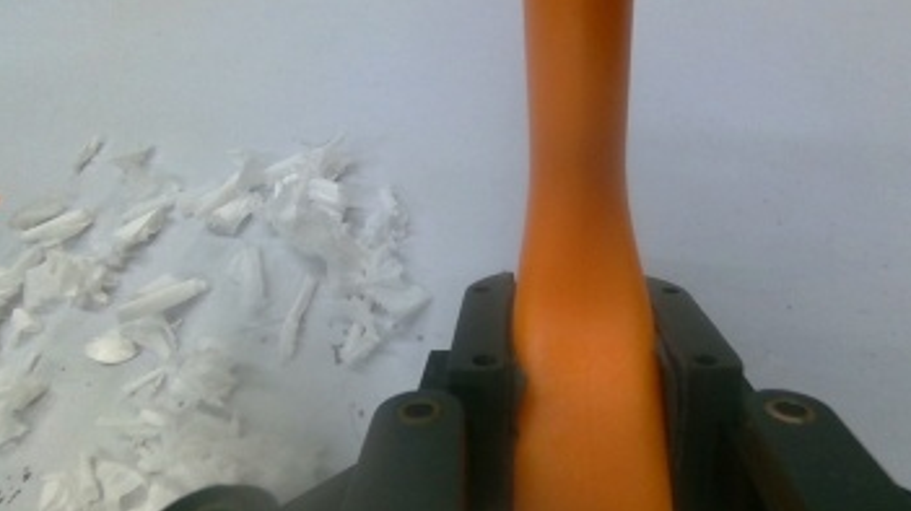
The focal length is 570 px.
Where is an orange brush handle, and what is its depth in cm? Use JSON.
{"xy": [590, 499], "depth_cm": 7.1}
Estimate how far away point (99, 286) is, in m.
0.231
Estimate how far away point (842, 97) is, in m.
0.205
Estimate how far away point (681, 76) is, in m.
0.225
